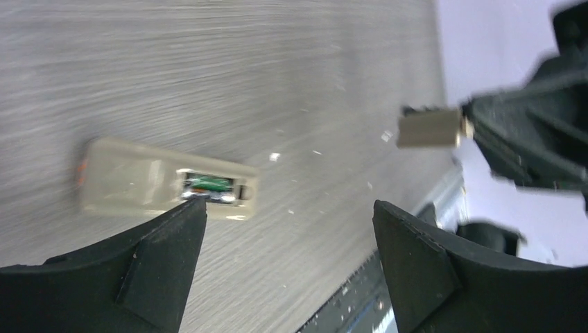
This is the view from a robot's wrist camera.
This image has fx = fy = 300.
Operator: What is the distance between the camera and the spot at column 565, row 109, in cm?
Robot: Depth: 18.2 cm.
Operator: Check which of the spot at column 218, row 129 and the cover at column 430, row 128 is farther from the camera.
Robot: The spot at column 218, row 129 is the farther one.
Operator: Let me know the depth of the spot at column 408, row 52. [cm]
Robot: The camera is 51.8 cm from the spot at column 408, row 52.
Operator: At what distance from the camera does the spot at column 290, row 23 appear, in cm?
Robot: Its depth is about 31.7 cm.
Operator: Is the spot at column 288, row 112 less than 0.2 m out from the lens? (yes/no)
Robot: No
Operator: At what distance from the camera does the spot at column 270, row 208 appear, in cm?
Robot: 30.1 cm or so.
